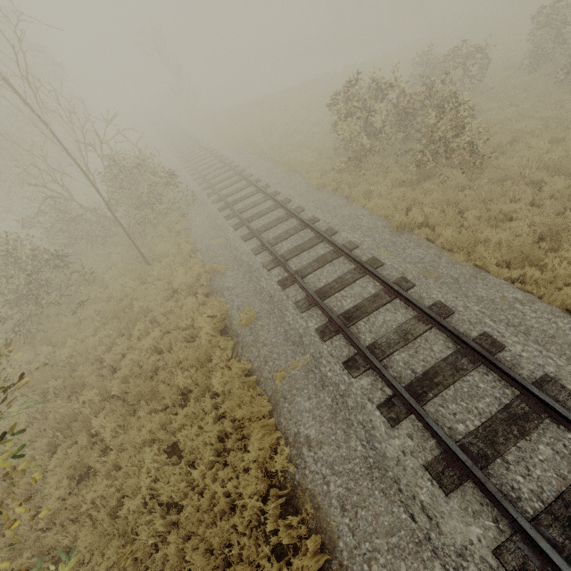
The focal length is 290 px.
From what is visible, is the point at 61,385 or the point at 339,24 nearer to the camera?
the point at 61,385

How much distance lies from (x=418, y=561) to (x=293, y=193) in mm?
10984

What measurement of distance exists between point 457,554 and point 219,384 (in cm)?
479

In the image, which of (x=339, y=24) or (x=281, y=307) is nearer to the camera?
(x=281, y=307)

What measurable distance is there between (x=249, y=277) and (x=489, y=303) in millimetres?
6037

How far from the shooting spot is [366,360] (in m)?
5.51

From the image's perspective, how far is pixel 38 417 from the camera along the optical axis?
7328 millimetres

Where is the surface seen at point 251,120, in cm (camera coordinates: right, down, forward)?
(-290, -1392, 2414)

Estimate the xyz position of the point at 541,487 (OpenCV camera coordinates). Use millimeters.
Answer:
(3314, 2620, 3701)

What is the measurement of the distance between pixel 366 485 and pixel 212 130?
27.7 meters

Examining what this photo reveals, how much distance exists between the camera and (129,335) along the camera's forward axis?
8844 mm

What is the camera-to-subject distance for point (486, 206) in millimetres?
8398

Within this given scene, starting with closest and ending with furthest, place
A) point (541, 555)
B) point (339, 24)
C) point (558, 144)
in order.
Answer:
point (541, 555)
point (558, 144)
point (339, 24)

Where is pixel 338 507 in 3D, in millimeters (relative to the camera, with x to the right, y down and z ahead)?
(793, 3313, 4266)

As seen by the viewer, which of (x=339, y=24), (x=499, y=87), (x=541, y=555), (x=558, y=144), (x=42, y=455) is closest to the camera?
(x=541, y=555)

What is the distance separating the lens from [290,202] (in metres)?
11.0

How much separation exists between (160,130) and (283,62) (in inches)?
1316

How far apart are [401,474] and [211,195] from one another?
42.6ft

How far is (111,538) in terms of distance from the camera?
496cm

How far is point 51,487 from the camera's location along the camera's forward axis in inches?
237

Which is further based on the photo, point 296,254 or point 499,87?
point 499,87

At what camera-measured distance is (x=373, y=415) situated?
191 inches
